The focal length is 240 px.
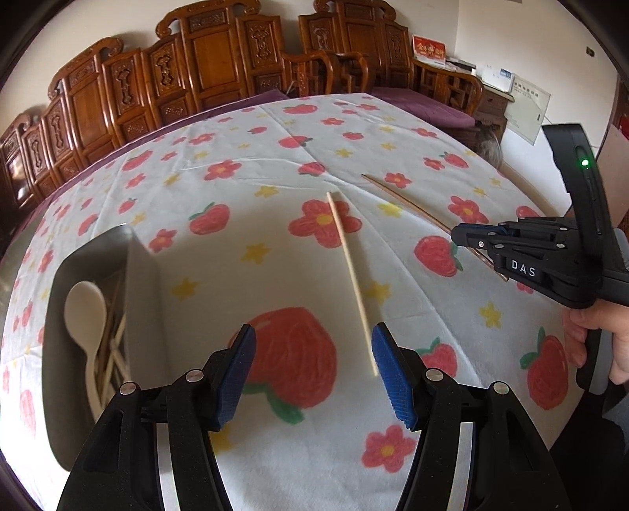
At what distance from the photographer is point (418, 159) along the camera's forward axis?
1.048 feet

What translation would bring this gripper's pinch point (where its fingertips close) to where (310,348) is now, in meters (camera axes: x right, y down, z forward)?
(-0.002, 0.022, 0.032)

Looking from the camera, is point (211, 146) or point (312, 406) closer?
point (312, 406)

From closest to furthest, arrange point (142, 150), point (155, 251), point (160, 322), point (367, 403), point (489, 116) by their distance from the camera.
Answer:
point (367, 403)
point (160, 322)
point (155, 251)
point (142, 150)
point (489, 116)

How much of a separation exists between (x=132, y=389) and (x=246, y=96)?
1.27 meters

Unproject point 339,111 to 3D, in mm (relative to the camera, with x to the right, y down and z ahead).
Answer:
(55, -345, 451)

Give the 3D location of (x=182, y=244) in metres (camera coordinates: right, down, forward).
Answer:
(-0.137, -0.024, 0.225)

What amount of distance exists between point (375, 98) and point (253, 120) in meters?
0.36

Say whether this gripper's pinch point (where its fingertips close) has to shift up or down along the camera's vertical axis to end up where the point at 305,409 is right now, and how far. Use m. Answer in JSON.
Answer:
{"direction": "down", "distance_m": 0.057}

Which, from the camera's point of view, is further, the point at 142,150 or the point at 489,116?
the point at 489,116

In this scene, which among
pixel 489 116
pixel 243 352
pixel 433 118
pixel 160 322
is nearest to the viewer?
pixel 243 352

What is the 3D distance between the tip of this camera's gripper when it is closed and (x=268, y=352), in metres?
0.05

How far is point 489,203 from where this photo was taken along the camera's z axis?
26.3cm

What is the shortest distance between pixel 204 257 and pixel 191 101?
1120mm

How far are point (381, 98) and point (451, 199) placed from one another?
82.2 cm

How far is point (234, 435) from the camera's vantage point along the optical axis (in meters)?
0.12

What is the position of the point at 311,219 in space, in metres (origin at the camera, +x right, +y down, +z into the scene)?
(-0.002, -0.048, 0.239)

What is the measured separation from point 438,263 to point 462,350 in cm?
8.4

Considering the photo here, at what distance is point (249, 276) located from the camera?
0.20m

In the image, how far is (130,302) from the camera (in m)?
0.13

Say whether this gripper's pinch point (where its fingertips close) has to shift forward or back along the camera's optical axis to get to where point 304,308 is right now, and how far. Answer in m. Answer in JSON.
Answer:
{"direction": "forward", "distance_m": 0.051}

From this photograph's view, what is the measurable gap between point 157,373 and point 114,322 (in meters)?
0.08

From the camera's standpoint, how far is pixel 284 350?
163mm

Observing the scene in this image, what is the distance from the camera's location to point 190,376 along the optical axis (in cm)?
7.5

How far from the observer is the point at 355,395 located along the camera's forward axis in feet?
0.47

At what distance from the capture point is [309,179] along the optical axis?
0.28 meters
